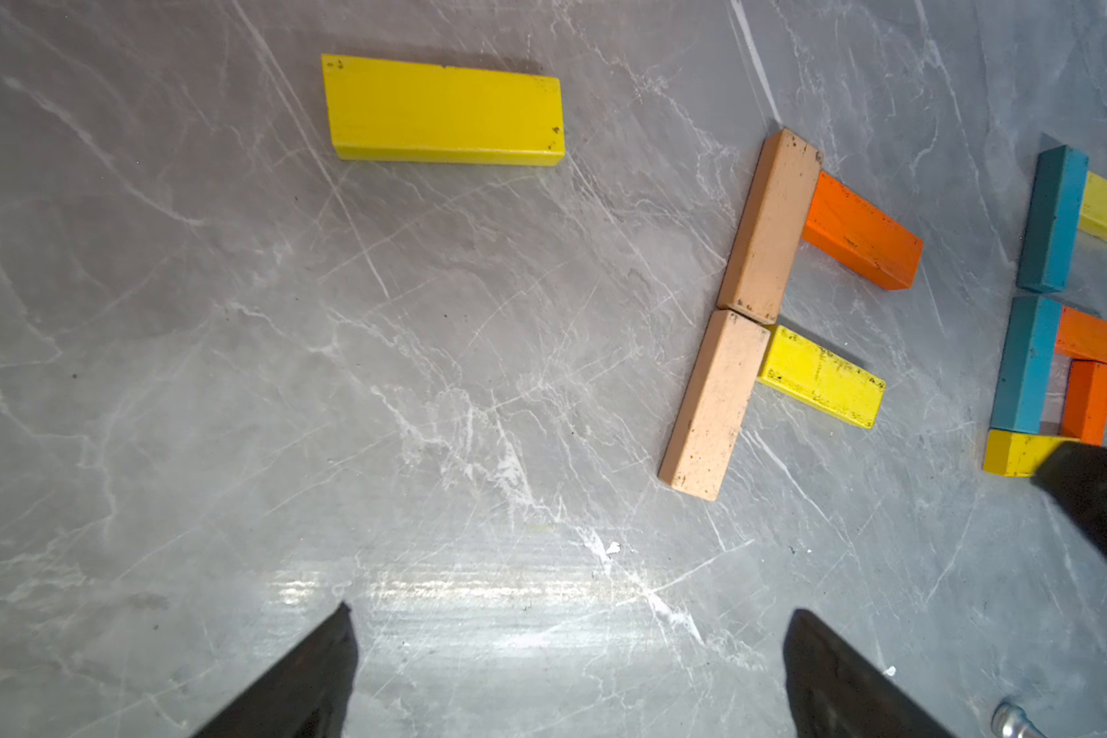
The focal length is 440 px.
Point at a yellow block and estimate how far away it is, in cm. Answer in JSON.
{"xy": [406, 110], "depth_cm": 16.6}
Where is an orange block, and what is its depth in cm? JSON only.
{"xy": [847, 227], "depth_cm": 24.1}
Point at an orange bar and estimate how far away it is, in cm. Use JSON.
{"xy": [1088, 339], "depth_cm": 32.6}
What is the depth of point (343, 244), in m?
0.175
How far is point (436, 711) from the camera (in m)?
0.204
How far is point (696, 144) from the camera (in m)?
0.222
